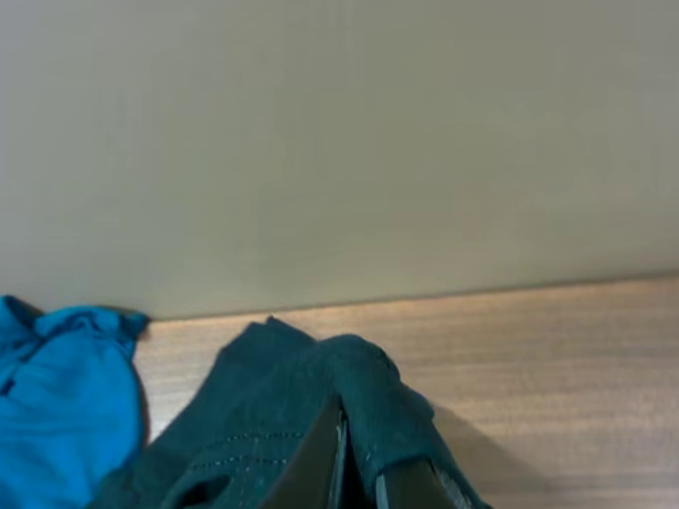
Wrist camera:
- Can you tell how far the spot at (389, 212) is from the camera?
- ~46.6 cm
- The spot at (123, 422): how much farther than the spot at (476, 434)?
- ~7.4 cm
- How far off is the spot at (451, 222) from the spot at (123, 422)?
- ~42.3 cm
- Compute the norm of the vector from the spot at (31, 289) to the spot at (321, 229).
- ~38.0 cm
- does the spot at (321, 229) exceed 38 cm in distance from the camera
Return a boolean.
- True
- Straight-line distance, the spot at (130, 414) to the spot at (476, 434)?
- ~38.0 cm
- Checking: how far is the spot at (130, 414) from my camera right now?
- ~52.9 cm
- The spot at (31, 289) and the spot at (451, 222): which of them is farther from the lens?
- The spot at (31, 289)
